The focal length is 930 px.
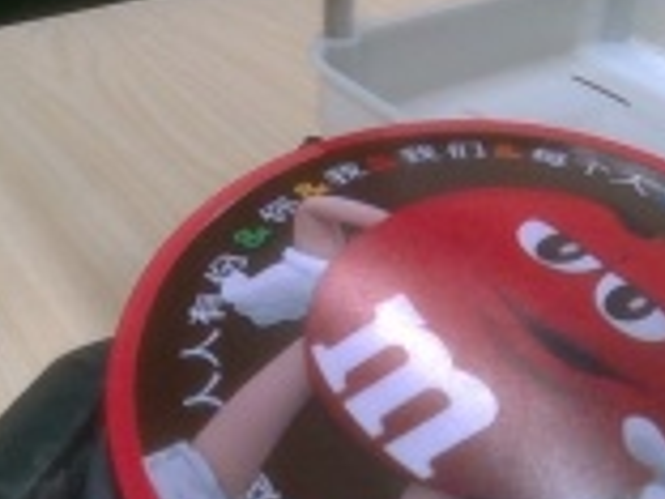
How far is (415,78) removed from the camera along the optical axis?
393mm

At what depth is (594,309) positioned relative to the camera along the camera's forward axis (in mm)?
84

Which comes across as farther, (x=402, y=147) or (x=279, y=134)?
(x=279, y=134)

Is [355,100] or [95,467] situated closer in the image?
[95,467]

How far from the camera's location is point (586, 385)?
0.254 ft

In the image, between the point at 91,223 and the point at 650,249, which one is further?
the point at 91,223

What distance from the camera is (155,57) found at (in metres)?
0.53

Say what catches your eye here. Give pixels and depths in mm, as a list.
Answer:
- red cartoon lid [509, 432]: 74 mm

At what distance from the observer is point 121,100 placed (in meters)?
0.48

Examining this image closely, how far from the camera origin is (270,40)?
1.788ft

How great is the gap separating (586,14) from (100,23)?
0.28 meters

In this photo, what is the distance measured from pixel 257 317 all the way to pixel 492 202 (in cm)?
2.8

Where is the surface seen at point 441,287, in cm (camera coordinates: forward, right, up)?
(8.6, 1.0, -0.4)

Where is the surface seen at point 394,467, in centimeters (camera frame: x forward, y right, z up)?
(7.2, 0.5, -1.7)

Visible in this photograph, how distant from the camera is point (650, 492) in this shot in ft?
0.23

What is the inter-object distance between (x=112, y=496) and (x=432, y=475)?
27 mm

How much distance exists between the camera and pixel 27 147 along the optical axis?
17.50 inches
